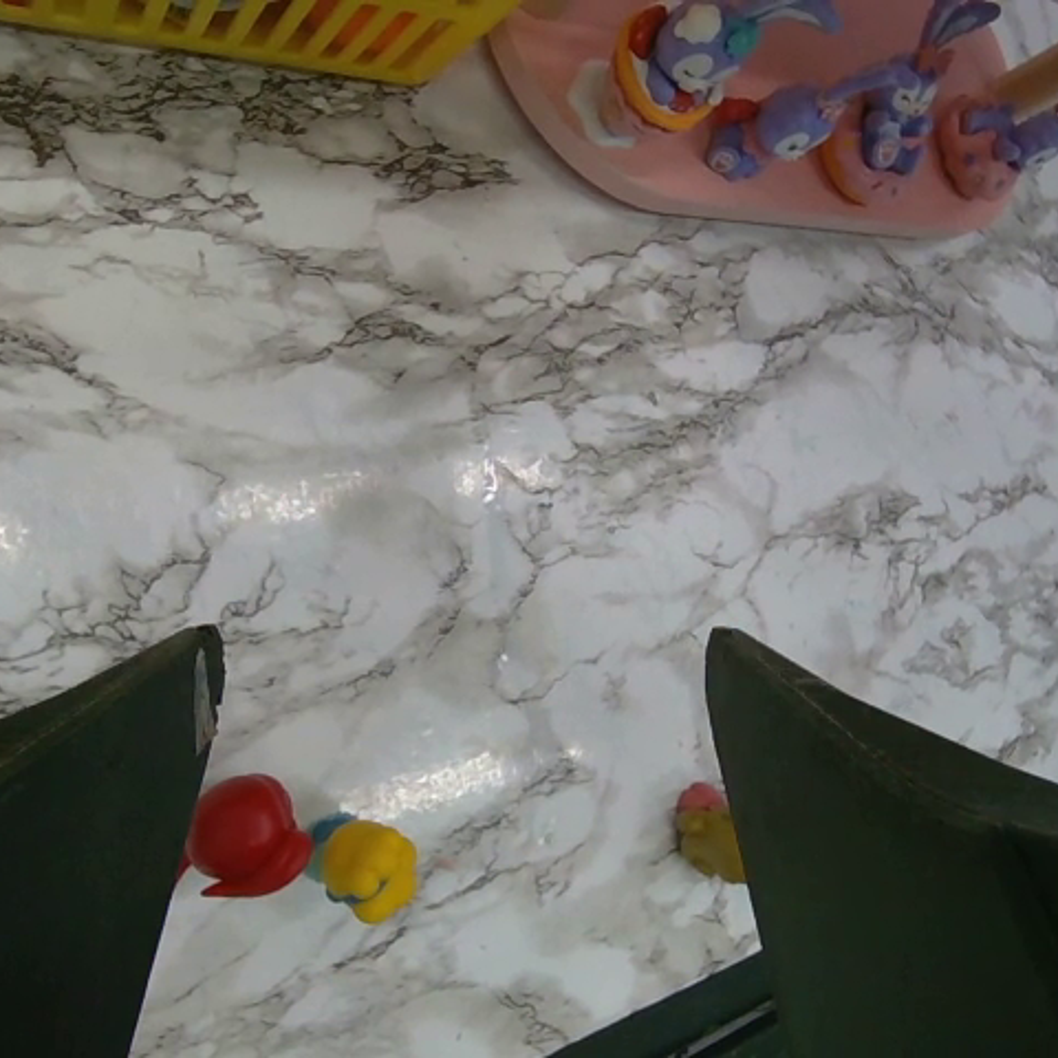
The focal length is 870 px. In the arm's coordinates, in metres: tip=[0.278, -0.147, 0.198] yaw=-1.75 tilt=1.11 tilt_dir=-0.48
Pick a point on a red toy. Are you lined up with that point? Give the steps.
Red toy: pixel (250, 843)
Spot straight below the gripper: (223, 660)
Offset right in the picture ≈ 0.000 m
Offset up in the picture ≈ -0.055 m
Picture right, in the arm's axes = (cos(yaw), sin(yaw)) = (cos(-1.75), sin(-1.75)) = (-0.178, -0.984)
Picture up, in the arm's axes = (-sin(yaw), cos(yaw)) = (0.984, -0.178)
Move = offset right × picture right + offset up × picture up = 0.000 × (-0.178, -0.984) + (-0.055) × (0.984, -0.178) = (-0.054, 0.010) m
Target = tip + move = (0.278, -0.147) + (-0.054, 0.010) = (0.224, -0.137) m
Distance to move = √((-0.054)² + 0.010²) = 0.055 m
Lined up (within 0.02 m)? 0.055 ≥ 0.02, so no
